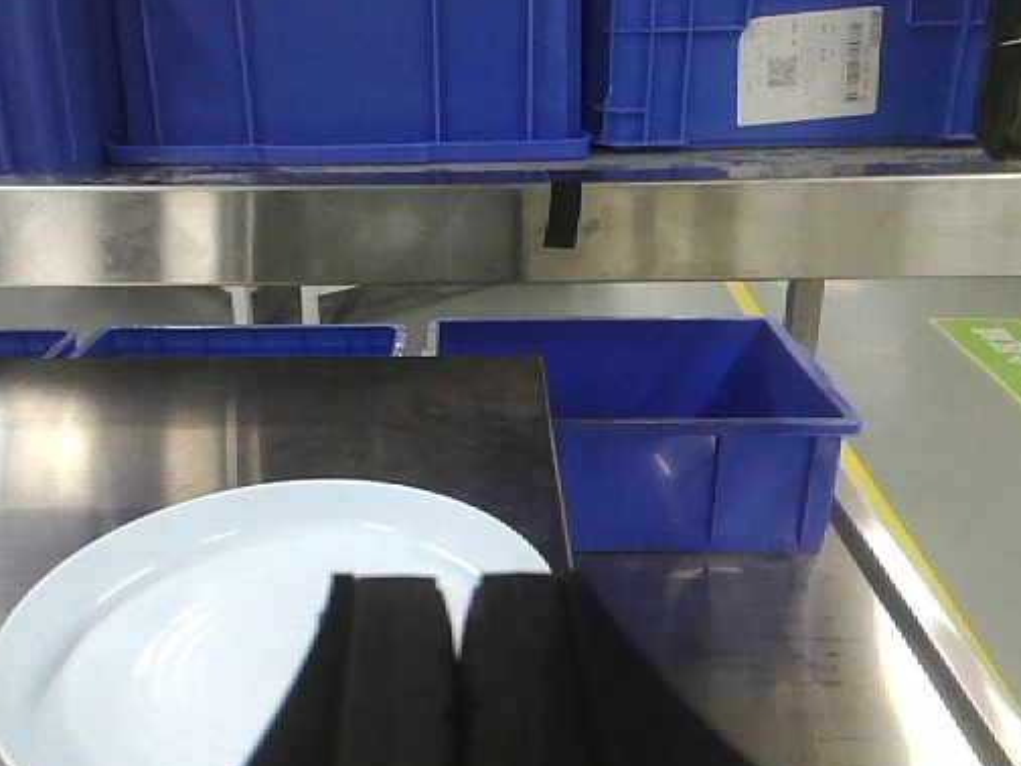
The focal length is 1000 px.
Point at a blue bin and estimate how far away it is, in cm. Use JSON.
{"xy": [282, 39], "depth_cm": 72.3}
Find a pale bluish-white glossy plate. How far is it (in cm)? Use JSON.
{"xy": [138, 673], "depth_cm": 34.2}
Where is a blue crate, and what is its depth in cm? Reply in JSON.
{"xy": [701, 426], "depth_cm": 114.1}
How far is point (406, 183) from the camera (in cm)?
57.8
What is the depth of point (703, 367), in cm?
142.6
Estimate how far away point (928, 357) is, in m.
2.36
